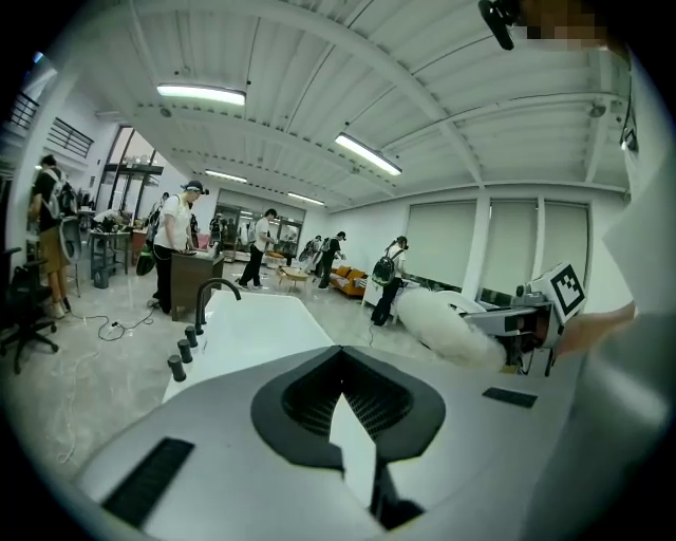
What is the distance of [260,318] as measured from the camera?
1238 mm

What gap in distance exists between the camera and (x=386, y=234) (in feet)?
12.824

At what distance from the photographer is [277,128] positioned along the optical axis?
192.5 cm

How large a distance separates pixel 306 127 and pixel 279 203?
9.711ft

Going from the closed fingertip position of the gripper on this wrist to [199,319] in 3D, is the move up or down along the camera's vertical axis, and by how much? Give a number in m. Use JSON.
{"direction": "down", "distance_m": 0.174}

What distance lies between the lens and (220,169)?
122.72 inches

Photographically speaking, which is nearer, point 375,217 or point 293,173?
point 293,173

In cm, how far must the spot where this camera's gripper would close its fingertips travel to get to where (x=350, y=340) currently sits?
211.0

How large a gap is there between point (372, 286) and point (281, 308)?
231.1 cm

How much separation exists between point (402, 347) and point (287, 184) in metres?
4.621

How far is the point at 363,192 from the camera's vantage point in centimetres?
417.6

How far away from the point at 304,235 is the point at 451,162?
420.7 centimetres

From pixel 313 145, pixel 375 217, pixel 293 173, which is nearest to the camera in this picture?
pixel 313 145

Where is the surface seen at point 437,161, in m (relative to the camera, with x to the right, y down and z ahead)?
(1.563, -1.763, 2.018)

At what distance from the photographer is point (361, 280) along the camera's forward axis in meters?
3.764

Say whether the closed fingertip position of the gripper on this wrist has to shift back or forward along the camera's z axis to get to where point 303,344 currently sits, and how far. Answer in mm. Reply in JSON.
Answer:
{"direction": "forward", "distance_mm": 904}

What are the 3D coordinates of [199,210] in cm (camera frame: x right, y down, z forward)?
(-423.8, -182.2, 371.6)

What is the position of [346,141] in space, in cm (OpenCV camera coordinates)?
(8.8, -164.3, 168.6)

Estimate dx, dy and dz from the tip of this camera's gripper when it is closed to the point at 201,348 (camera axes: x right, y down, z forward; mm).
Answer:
(-614, 284, 417)

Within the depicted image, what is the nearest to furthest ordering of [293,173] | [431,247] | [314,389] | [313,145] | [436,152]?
[314,389] → [436,152] → [313,145] → [431,247] → [293,173]

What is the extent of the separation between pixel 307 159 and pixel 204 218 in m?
3.657

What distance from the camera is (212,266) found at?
4.541 feet

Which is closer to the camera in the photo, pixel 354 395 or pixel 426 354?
pixel 354 395

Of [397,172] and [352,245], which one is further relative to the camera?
[352,245]

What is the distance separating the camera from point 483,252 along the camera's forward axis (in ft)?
6.535

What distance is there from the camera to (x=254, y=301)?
1.231 meters

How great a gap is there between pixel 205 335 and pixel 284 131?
2915 mm
